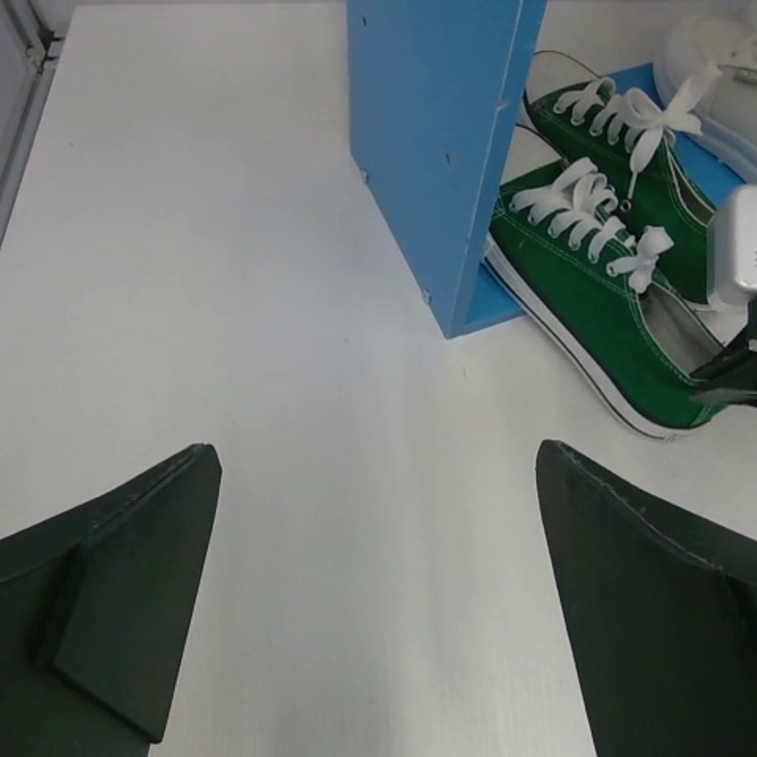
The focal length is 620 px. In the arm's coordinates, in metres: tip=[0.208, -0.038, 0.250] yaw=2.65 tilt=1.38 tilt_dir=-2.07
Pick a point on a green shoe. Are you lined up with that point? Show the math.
Green shoe: at (562, 253)
Spot straight below the gripper: (373, 611)
Gap right in the image ~ 0.122 m
Gap up in the image ~ 0.212 m
Image right, in the arm's axes = (cos(yaw), sin(yaw)) = (cos(2.65), sin(2.65)) = (-0.882, 0.472)
Image up, in the arm's axes = (-sin(yaw), cos(yaw)) = (-0.472, -0.882)
Move = gap right * image right + gap up * image up = 0.122 * (-0.882, 0.472) + 0.212 * (-0.472, -0.882) = (-0.208, -0.129) m
Goal = tip + move = (0.208, -0.038) + (-0.208, -0.129) = (0.000, -0.167) m
Distance to move = sqrt((-0.208)**2 + (-0.129)**2) = 0.245 m
Lined up (within 0.02 m)? 0.245 >= 0.02, so no
